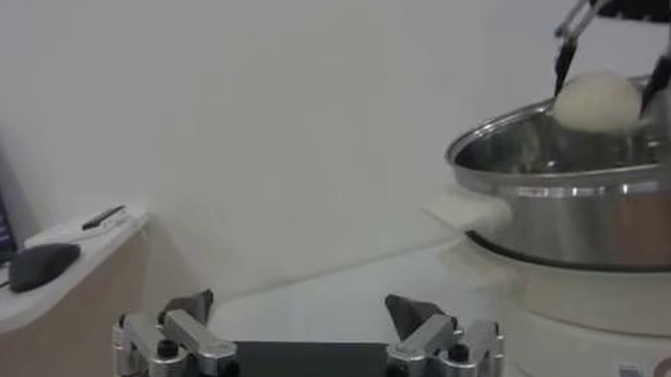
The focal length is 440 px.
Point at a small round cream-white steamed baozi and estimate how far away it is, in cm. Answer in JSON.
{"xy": [599, 99], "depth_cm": 40.9}
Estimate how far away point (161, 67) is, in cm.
72.3
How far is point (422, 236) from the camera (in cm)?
74.8
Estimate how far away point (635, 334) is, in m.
0.32
